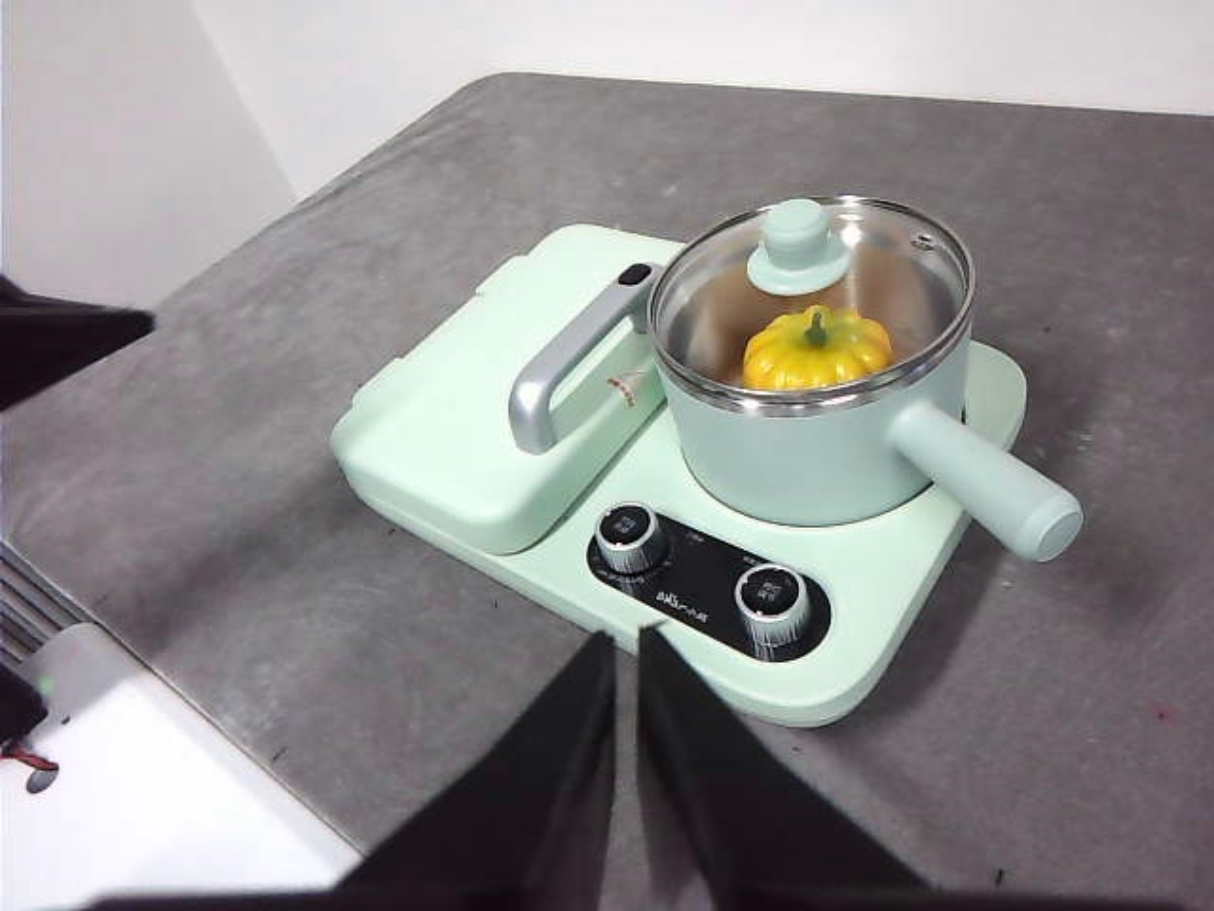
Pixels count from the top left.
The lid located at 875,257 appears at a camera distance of 440 millimetres.
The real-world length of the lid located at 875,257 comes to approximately 153 millimetres.
